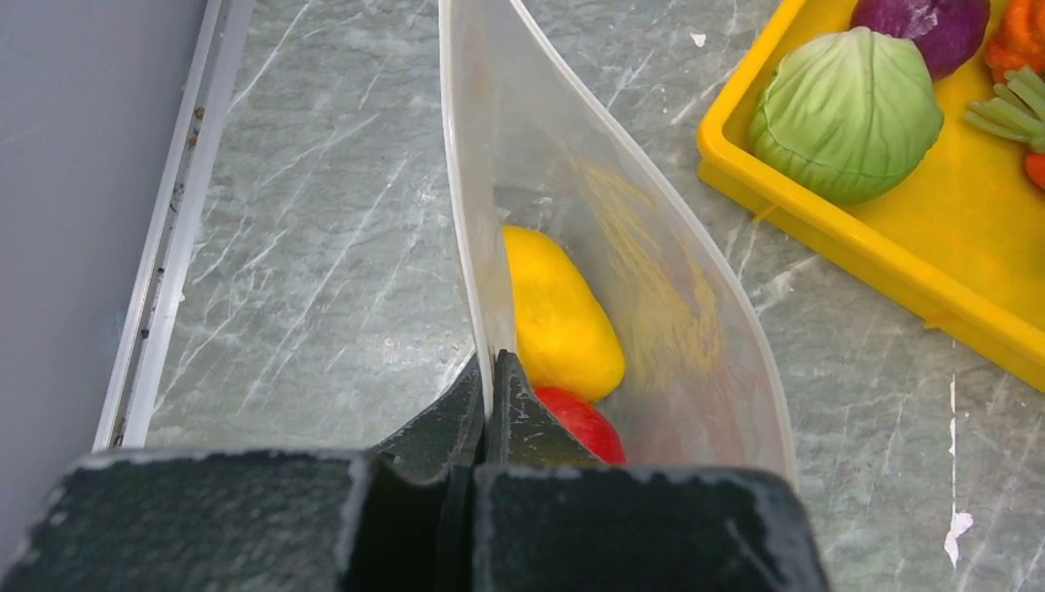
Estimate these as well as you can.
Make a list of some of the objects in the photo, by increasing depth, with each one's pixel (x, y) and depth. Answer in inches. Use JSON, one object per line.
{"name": "green toy cabbage", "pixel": [847, 116], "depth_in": 10.9}
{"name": "yellow plastic tray", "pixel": [960, 243], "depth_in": 13.7}

